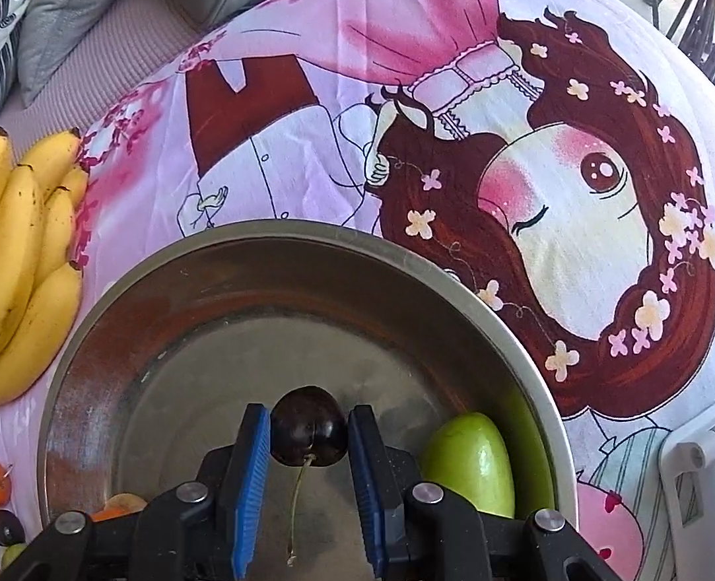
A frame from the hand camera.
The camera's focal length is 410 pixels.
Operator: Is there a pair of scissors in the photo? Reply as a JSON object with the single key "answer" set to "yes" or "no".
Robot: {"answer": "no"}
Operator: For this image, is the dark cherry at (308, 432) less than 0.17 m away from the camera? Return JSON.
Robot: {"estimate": true}
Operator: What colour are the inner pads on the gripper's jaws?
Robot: The inner pads are blue.
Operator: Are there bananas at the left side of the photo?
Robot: Yes, there are bananas at the left side.
